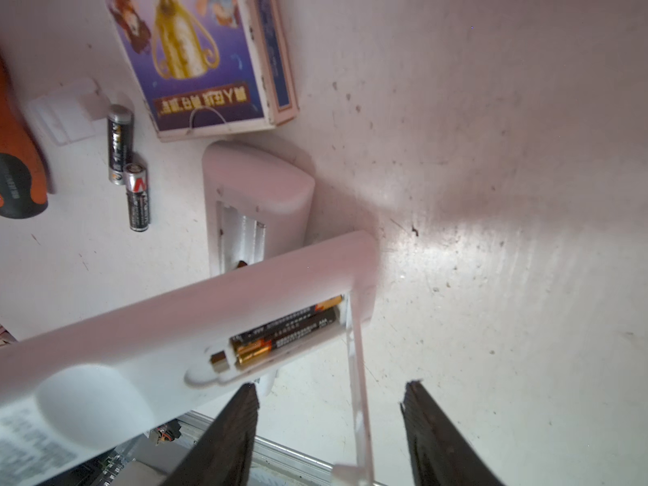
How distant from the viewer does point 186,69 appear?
0.098 metres

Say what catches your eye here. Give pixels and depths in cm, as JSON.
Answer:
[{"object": "white remote control", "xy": [158, 336], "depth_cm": 8.7}]

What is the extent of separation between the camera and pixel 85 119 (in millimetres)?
149

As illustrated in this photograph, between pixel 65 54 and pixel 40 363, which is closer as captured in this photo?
pixel 40 363

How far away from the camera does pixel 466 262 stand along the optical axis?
11.6 cm

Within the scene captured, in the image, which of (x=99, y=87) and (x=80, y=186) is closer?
(x=99, y=87)

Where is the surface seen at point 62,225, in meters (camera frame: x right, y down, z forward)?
(-0.209, -0.013, 0.224)

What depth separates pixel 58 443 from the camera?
3.39 inches

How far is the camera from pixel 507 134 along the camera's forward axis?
8.9 centimetres

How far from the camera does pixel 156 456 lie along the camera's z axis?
56.2 centimetres

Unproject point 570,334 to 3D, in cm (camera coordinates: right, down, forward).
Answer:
(10.8, 3.8, 11.6)

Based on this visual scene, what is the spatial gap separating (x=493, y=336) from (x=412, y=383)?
0.069 meters

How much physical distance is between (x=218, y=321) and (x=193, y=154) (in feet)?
0.286

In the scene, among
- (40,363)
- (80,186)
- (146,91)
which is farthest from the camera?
(80,186)

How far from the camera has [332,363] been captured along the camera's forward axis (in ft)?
0.625

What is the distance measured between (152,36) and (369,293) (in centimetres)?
12.2

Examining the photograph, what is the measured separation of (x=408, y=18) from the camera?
8.3 cm

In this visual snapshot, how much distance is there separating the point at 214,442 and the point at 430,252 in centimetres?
10.1
